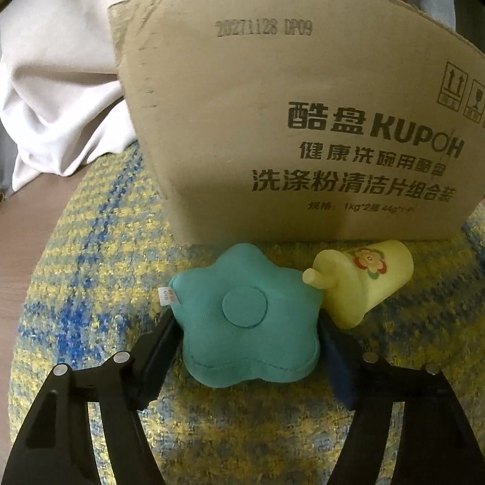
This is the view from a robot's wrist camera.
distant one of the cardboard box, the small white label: small white label
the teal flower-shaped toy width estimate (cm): 7
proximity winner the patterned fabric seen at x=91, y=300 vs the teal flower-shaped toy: teal flower-shaped toy
